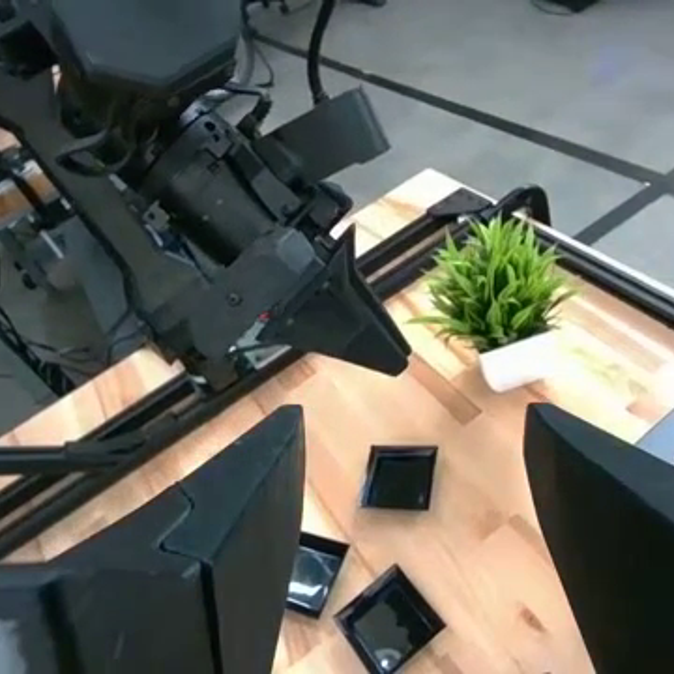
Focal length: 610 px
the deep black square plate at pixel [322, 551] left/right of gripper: left
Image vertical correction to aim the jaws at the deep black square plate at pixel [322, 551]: down
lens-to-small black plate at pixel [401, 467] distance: 54.1 cm
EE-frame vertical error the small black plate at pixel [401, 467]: 24.6 cm down
